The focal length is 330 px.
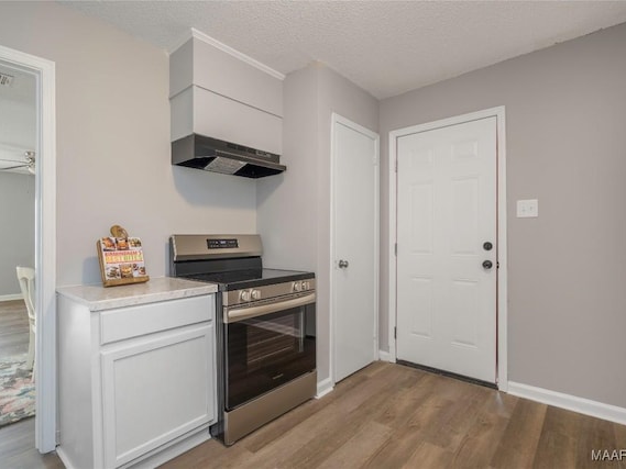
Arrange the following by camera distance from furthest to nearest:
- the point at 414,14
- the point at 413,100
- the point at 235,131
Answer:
the point at 413,100 → the point at 235,131 → the point at 414,14

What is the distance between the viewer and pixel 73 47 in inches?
75.1

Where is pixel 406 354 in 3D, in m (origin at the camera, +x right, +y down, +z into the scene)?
(0.85, 1.09, 3.05)

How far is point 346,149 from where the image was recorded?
278 cm

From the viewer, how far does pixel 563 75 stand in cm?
231

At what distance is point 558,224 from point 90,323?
283 cm

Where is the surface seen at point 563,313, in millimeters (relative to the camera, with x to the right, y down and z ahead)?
(1718, 542, 2300)

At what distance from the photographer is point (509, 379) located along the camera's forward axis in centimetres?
250

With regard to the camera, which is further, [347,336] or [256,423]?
[347,336]

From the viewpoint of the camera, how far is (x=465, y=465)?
171cm

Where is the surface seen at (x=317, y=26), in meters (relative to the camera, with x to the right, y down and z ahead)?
(0.03, -1.31, 2.10)

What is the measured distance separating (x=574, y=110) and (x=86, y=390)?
10.8 feet

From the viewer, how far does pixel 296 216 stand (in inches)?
102

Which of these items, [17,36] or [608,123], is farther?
[608,123]

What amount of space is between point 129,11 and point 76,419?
2.21 meters

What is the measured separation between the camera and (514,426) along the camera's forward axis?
2.05 metres

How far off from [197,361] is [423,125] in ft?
8.42

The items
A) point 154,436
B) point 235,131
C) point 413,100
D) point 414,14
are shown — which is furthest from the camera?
point 413,100

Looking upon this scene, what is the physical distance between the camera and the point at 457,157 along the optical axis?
2.76 metres

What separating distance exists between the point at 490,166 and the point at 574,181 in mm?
543

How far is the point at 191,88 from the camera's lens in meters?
2.17

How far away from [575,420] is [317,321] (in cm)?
176

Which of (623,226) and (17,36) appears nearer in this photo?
(17,36)
